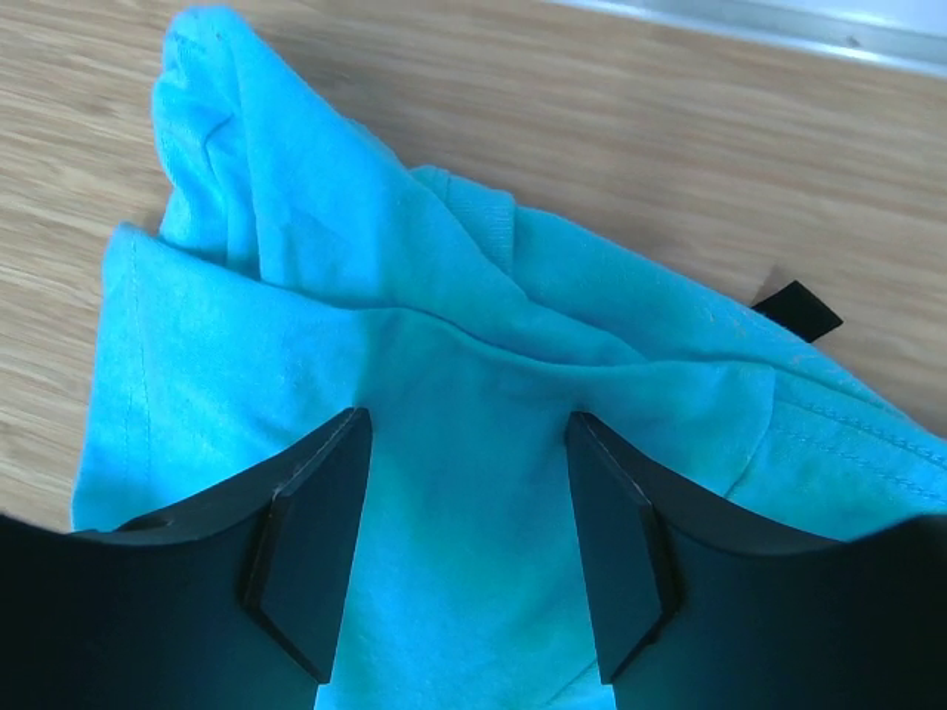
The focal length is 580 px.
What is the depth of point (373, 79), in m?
0.155
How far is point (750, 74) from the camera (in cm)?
13.9
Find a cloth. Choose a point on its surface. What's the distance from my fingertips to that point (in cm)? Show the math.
Where the fingertips would meet: pixel (464, 424), depth ≈ 14.9 cm
Cloth: pixel (317, 277), depth ≈ 15.0 cm
Forward = object depth - fingertip depth = 15.0 - 14.9 = 0.1 cm
Right of the fingertips ≈ -3.8 cm
Down from the fingertips ≈ -3.8 cm
Straight-line distance = sqrt(forward^2 + right^2 + down^2) = sqrt(0.1^2 + (-3.8)^2 + (-3.8)^2) = 5.4 cm
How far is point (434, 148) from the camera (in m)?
0.154
